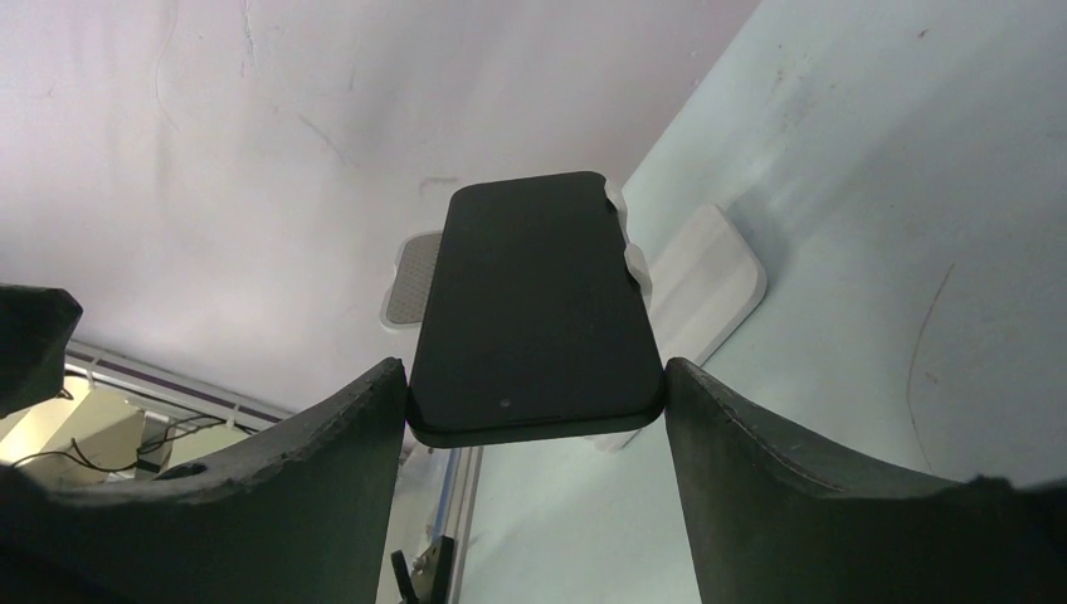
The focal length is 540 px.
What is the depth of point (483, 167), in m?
0.440
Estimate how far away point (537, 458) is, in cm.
32.5
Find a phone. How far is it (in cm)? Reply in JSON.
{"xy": [539, 368], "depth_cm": 14.7}
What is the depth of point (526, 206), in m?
0.220
